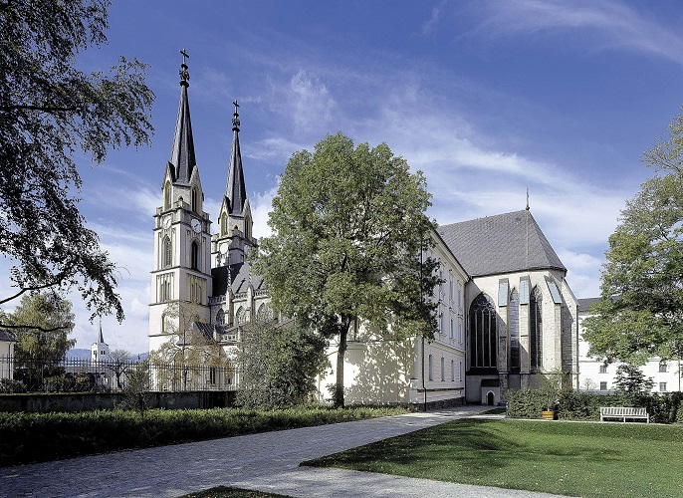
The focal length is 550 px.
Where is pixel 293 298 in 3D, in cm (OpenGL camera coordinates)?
(-211, -215, -2408)

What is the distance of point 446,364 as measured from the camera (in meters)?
35.9

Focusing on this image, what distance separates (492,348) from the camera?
145ft

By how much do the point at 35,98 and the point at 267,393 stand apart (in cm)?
1594

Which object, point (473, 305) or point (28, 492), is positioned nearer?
point (28, 492)

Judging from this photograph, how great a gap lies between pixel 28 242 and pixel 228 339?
1615 inches

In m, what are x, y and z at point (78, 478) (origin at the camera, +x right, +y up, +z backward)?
(-4.47, -3.89, -9.34)

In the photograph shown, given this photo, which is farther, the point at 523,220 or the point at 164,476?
the point at 523,220

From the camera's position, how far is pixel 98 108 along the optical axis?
32.6 ft

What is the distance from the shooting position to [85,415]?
13.0 metres

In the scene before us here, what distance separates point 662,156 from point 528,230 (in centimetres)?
2280

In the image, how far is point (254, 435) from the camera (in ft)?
53.4

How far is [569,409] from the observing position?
25.9 metres

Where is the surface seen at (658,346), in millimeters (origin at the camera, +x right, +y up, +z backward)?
(13011, -3983, -22609)

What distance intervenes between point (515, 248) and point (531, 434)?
30.6 m

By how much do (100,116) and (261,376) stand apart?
15210mm

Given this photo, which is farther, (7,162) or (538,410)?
(538,410)

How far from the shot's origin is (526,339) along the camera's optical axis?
42.8 meters

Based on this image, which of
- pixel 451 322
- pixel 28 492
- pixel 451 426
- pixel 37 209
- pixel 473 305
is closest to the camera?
pixel 28 492

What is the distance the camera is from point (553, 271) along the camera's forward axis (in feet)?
145

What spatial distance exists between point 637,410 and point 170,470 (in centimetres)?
2229

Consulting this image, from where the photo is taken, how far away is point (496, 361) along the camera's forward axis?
4391 centimetres

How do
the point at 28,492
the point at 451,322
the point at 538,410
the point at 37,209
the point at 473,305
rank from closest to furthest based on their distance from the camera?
the point at 28,492, the point at 37,209, the point at 538,410, the point at 451,322, the point at 473,305
